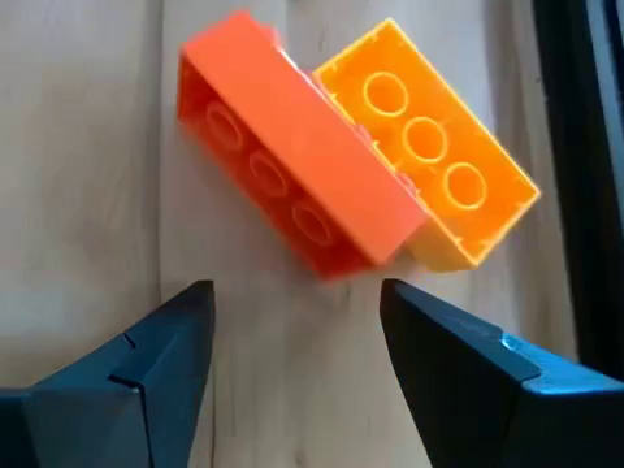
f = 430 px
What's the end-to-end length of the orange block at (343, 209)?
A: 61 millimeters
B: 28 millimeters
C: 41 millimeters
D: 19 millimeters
A
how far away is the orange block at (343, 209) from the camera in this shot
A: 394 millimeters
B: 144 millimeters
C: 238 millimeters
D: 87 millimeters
D
